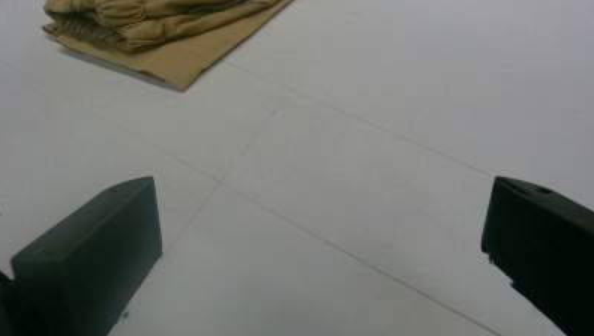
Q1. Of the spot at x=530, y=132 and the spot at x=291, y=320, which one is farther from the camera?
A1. The spot at x=530, y=132

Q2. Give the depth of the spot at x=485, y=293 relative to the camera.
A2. Approximately 17.9 cm

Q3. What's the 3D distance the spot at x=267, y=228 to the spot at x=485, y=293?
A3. Approximately 12.6 cm

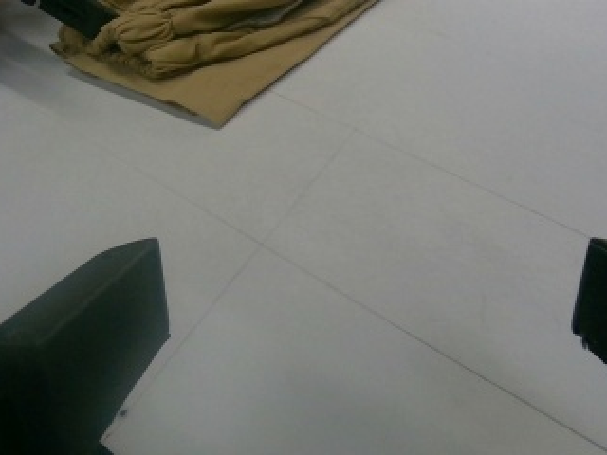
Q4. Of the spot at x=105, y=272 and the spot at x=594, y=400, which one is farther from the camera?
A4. The spot at x=594, y=400

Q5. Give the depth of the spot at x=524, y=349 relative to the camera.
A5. Approximately 17.7 cm

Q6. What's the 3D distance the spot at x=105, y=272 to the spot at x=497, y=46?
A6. Approximately 29.5 cm

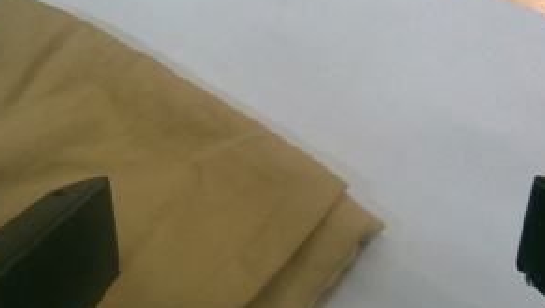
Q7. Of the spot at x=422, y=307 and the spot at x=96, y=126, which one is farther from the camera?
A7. The spot at x=96, y=126

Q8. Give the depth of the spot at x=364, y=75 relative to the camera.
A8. Approximately 18.4 cm

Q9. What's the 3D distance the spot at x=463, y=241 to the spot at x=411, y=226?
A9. Approximately 2.0 cm

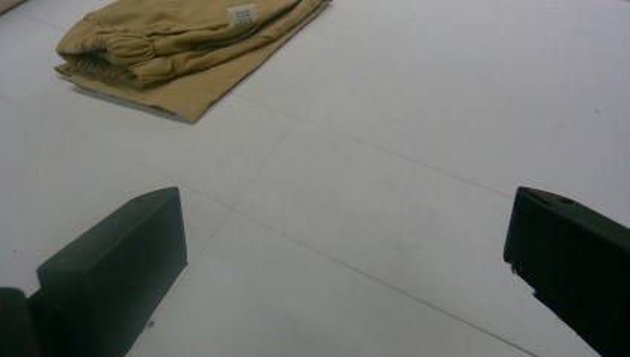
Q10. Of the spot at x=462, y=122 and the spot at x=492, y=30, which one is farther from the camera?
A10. The spot at x=492, y=30

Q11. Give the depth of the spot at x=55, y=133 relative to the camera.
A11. Approximately 25.6 cm

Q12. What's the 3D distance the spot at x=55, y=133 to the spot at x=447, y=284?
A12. Approximately 30.9 cm

